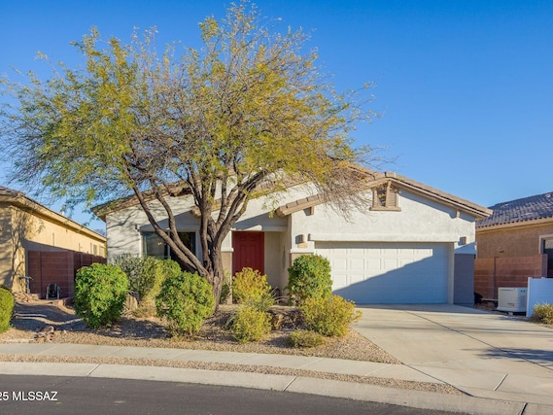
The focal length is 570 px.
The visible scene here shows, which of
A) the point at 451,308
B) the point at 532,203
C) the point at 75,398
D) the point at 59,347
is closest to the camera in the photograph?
the point at 75,398

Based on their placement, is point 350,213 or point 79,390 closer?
point 79,390

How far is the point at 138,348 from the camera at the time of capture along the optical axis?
11349 mm

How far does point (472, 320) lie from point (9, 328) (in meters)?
11.4

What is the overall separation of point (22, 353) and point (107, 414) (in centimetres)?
448

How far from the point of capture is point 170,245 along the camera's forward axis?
44.0 ft

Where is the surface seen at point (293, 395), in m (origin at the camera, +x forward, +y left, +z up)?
(8.33, -0.26, -2.76)

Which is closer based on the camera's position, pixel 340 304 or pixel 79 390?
pixel 79 390

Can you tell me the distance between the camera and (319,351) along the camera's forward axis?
10.9 m

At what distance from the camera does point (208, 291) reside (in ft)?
39.2

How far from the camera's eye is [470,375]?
921cm

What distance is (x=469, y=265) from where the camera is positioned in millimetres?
18342

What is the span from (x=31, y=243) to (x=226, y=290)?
24.1ft

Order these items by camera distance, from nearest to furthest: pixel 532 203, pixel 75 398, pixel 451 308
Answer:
pixel 75 398, pixel 451 308, pixel 532 203

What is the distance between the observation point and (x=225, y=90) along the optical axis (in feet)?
39.4

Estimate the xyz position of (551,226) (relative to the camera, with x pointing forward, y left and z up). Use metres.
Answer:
(19.35, -9.45, -0.67)

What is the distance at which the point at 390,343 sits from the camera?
11.7 metres

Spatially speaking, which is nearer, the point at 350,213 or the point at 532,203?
the point at 350,213

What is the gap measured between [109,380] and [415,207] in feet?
39.3

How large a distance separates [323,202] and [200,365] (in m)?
8.24

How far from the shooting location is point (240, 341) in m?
11.5

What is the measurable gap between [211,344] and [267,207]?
6888 mm

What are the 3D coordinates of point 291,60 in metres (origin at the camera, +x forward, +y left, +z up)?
(12.60, -0.33, 3.27)
